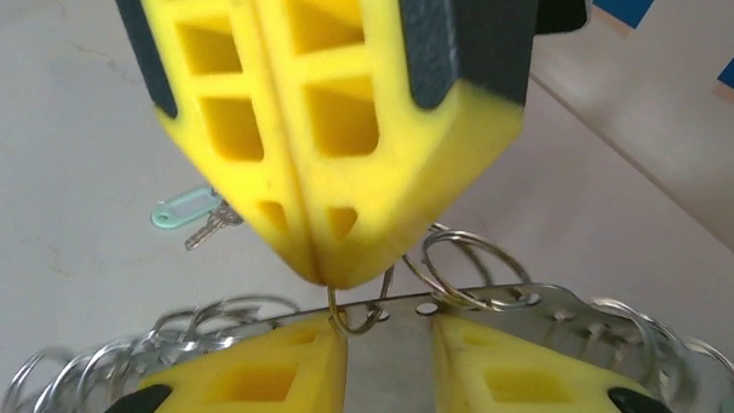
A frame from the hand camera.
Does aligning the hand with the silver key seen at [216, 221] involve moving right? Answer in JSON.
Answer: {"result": false}
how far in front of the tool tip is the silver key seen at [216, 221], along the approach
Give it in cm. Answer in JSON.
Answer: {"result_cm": 19.6}
